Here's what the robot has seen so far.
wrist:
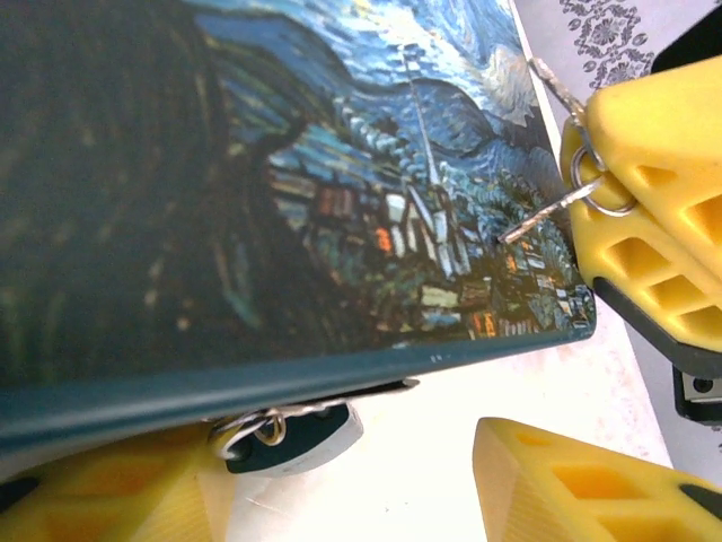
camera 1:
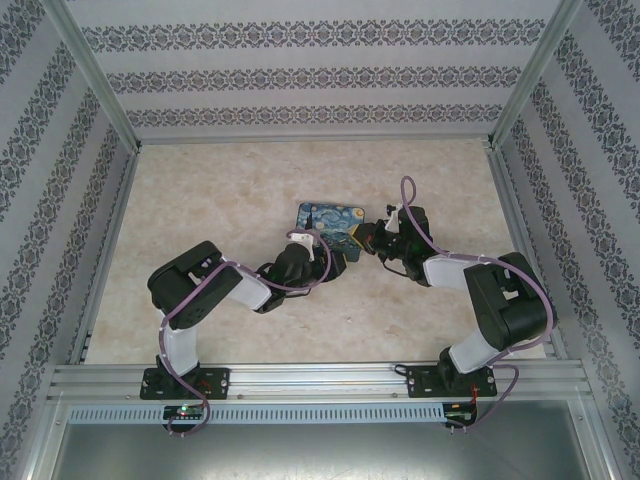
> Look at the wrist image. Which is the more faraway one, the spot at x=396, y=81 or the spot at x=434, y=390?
The spot at x=434, y=390 is further.
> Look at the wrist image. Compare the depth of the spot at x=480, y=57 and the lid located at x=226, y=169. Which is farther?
That would be the spot at x=480, y=57.
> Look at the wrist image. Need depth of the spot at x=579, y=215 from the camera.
9 cm from the camera.
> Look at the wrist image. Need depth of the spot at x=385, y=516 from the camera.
The camera is 14 cm from the spot at x=385, y=516.
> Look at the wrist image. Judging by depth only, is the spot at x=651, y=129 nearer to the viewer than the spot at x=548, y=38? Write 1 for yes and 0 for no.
1
